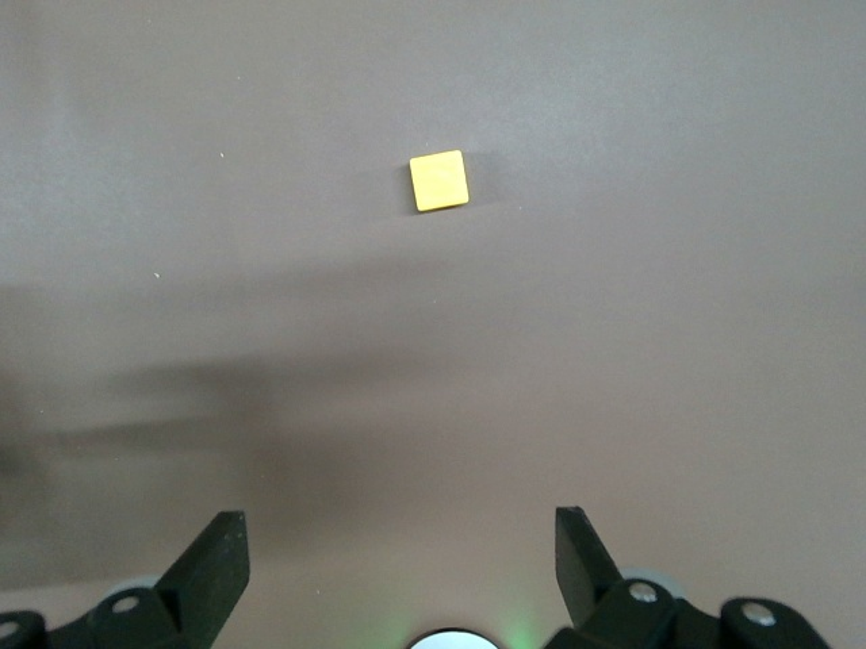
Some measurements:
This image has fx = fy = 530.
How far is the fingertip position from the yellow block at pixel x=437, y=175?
Roughly 39.9 cm.

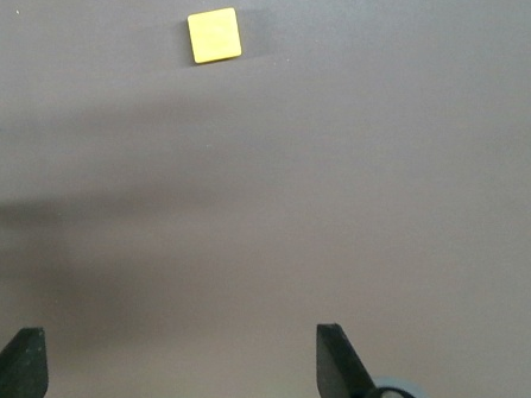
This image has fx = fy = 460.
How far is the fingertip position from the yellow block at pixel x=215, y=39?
Roughly 38.1 cm.

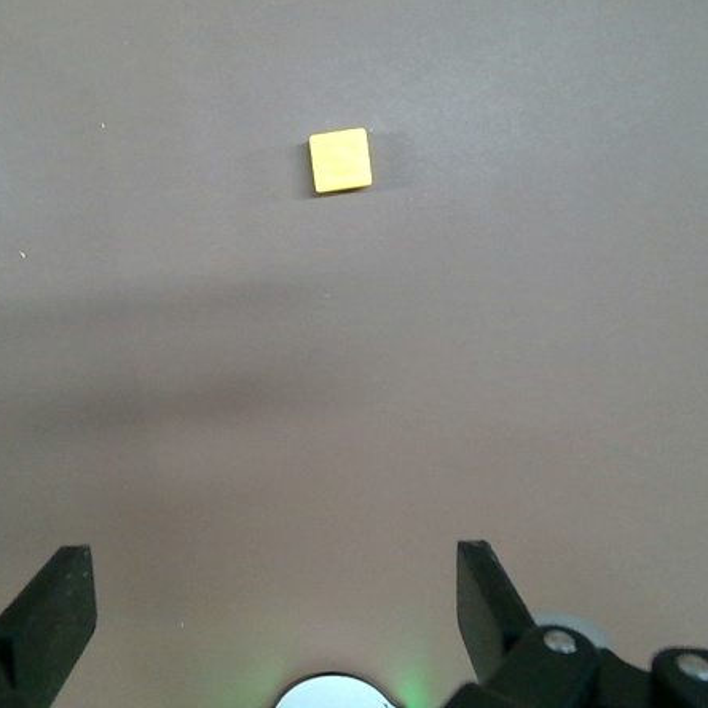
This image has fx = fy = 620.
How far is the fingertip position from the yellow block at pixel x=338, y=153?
Roughly 44.1 cm.

